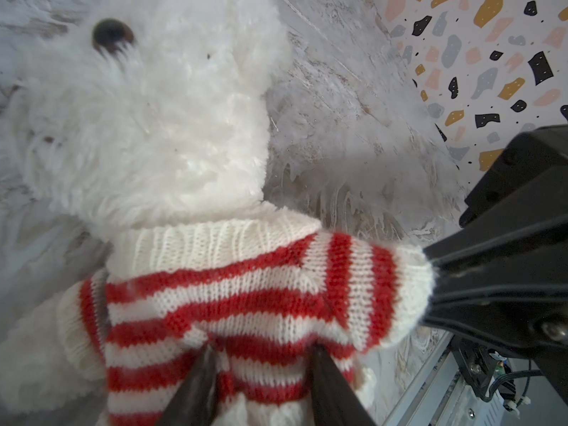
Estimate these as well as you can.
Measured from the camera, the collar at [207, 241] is 3.4 inches away.
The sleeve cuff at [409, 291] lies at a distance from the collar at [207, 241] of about 2.8 inches.
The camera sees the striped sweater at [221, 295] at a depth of 3.3 inches.
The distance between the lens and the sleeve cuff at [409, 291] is 3.2 inches.
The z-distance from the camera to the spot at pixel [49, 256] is 5.1 inches.
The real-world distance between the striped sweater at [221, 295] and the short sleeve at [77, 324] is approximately 2.7 inches.
